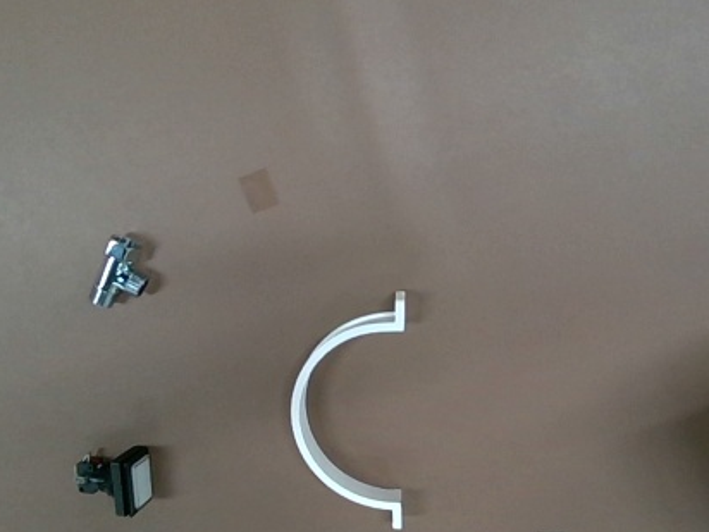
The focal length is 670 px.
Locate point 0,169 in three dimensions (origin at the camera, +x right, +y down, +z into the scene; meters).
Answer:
(-0.281, -0.076, 0.544)

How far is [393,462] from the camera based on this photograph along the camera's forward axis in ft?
1.817

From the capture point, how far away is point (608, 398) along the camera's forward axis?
52.7 cm

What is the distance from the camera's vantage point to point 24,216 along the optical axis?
549 millimetres

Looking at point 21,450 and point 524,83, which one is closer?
point 524,83

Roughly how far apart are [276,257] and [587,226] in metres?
0.244

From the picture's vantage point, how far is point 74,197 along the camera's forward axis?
1.779ft

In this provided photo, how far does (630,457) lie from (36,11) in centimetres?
58.4

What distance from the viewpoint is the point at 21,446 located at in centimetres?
58.5

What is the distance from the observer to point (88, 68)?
20.63 inches

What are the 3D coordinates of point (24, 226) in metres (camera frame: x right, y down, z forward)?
(-0.266, -0.031, 0.551)

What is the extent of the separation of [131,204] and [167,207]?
0.029 m

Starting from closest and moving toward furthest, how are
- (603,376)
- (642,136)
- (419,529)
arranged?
(642,136) < (603,376) < (419,529)

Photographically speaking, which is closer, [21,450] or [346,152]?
[346,152]

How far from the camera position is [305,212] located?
20.74 inches

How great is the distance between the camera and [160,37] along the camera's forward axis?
1.690 feet

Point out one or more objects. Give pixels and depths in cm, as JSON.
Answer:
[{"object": "black switch", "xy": [123, 479], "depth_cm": 54.6}]

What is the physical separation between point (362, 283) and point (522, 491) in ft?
0.729
